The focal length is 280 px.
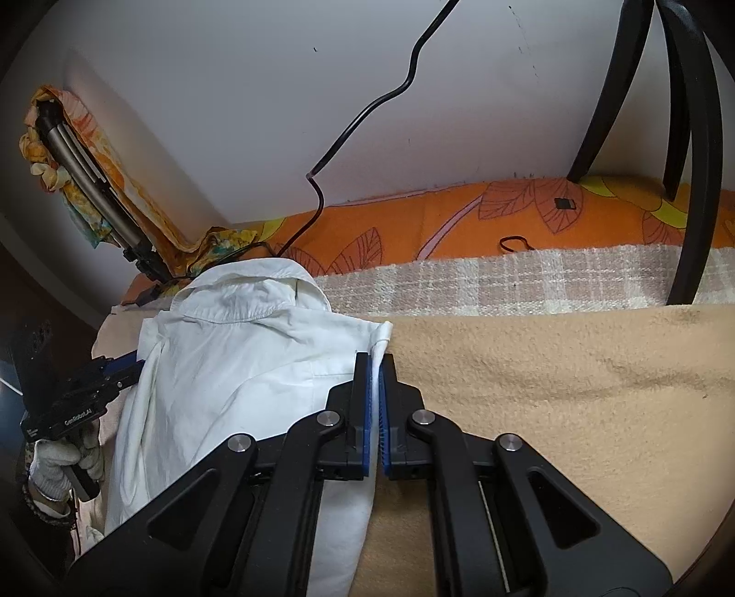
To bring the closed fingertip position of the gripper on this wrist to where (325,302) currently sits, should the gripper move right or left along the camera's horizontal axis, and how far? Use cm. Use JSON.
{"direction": "left", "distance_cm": 2.6}

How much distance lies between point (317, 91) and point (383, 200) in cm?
9.8

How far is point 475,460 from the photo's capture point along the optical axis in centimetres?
6.3

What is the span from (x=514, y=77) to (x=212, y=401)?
0.260 metres

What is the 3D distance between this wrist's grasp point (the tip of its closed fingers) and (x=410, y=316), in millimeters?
31

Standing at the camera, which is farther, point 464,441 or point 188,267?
point 188,267

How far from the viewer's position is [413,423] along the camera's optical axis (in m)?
0.075

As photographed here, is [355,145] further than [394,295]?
Yes

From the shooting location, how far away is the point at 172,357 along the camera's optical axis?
0.177 meters

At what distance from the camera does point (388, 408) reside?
83mm

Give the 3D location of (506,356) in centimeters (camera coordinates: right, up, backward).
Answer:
(5.7, -2.8, -10.6)

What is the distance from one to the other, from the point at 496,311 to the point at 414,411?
0.066 meters

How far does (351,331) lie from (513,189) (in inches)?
5.70

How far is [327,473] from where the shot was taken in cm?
6.3

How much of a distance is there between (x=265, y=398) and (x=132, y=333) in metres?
0.287

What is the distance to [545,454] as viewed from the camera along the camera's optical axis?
77 mm

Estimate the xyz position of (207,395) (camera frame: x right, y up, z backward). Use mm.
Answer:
(-98, -64, -143)

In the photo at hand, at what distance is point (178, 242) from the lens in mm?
262

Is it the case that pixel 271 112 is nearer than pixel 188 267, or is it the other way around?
pixel 271 112

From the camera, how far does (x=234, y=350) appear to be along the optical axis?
0.511 ft

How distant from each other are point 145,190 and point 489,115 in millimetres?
322

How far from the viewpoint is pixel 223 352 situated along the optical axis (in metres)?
0.159

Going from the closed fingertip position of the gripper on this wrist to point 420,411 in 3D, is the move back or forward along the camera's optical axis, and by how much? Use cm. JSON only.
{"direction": "back", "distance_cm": 5.0}

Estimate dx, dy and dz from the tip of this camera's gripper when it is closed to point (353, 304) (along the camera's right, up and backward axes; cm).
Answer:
(-1.0, 2.8, -2.9)

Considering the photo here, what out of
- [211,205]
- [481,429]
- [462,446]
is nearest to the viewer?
[462,446]

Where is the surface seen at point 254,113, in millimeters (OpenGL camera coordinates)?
(-83, 128, -164)

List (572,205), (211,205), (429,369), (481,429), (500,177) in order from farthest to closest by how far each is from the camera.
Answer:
(211,205)
(500,177)
(572,205)
(429,369)
(481,429)
